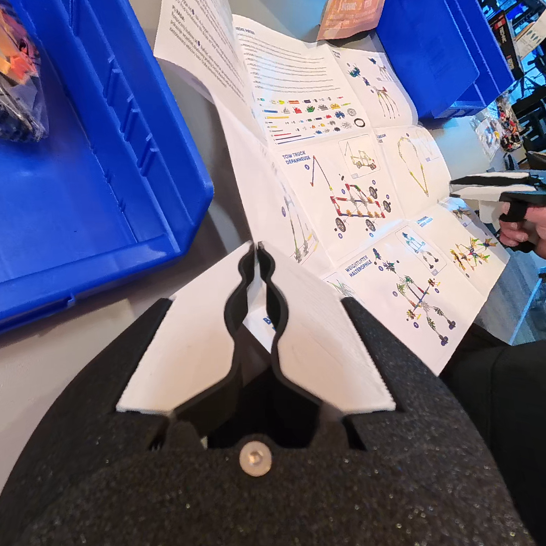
> what depth is the spot at pixel [492, 305] at
In inches, please. Return JSON.
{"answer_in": 108.7}
> Report the point-to-point distance between the spot at pixel [492, 305] and the spot at pixel [441, 97]. In inches, please. Return JSON.
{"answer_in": 115.1}
> What distance separates the spot at pixel [17, 303] from the camera in inches? Return JSON.
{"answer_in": 4.9}
> Is the spot at pixel [520, 300] or is the spot at pixel [220, 337] the farther one from the camera? Return JSON.
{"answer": "spot at pixel [520, 300]"}
> If you measured from the camera, would the spot at pixel [441, 97] or the spot at pixel [182, 240] be closer? Return JSON.
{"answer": "spot at pixel [182, 240]"}
> Determine the distance from the spot at pixel [17, 303] to the spot at pixel [220, 337]. In inches, please. Return JSON.
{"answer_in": 4.3}
> Camera distance of the spot at pixel [43, 484] in inches? Return JSON.
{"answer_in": 1.9}
